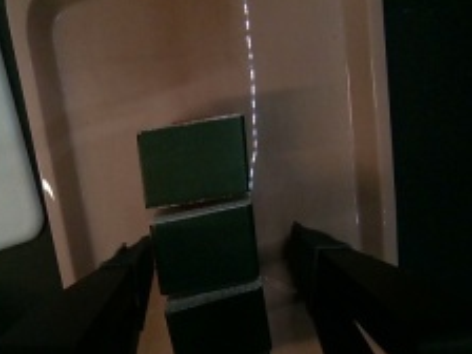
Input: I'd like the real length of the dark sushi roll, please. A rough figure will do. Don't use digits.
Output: Thirty-seven millimetres.
